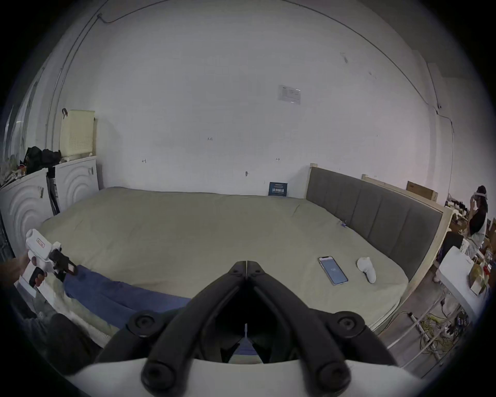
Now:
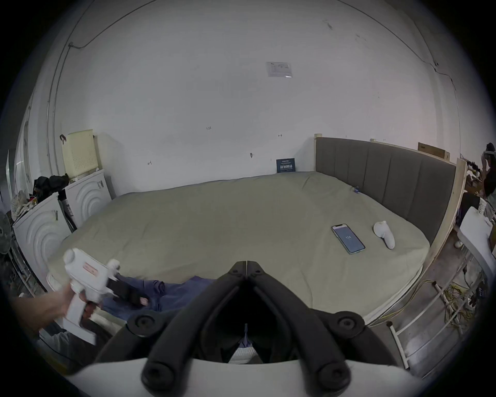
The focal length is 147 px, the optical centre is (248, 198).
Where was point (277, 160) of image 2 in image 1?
[271, 183]
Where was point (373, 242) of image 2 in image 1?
[356, 276]
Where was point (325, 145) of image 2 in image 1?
[319, 175]
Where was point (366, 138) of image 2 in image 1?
[358, 175]
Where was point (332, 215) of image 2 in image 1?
[319, 246]
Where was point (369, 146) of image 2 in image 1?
[362, 185]
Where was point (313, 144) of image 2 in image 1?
[308, 173]
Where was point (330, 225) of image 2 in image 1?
[316, 256]
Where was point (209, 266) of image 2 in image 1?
[198, 283]
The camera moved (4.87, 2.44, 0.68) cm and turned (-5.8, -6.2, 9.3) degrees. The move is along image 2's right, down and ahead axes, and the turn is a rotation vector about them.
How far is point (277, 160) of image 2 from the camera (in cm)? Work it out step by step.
Match in image 1: (271, 183)
Lens distortion: small
Corrected for the turn = (271, 183) rotated by (5.8, 6.2, -9.3) degrees = (284, 162)
Parallax in x = 284 - 277 = 7 px, too small to triangulate
Depth ≈ 129.2 cm
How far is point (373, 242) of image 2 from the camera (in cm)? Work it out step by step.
Match in image 1: (356, 276)
Lens distortion: too large to triangulate
Depth ≈ 37.5 cm
